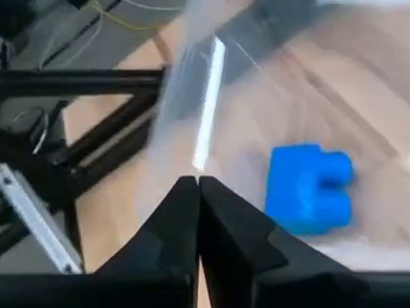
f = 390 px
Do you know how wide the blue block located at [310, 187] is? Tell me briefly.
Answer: It measures about 2.3 inches.
